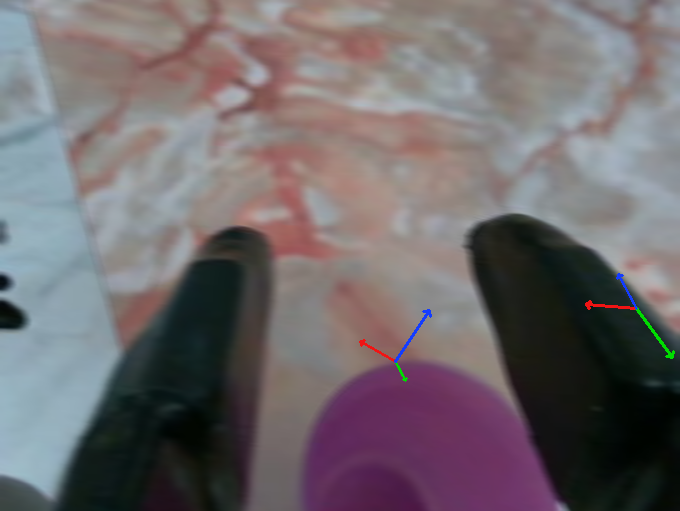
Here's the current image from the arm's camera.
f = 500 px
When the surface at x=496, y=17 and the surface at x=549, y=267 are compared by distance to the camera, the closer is the surface at x=549, y=267.
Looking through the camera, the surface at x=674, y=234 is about 345 mm away.
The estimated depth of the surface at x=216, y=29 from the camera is 409 mm.
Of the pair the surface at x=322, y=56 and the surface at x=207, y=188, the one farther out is the surface at x=322, y=56.
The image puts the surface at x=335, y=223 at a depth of 307 mm.
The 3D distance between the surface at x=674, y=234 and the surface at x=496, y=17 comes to 274 mm.
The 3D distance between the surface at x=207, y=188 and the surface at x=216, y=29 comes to 182 mm.
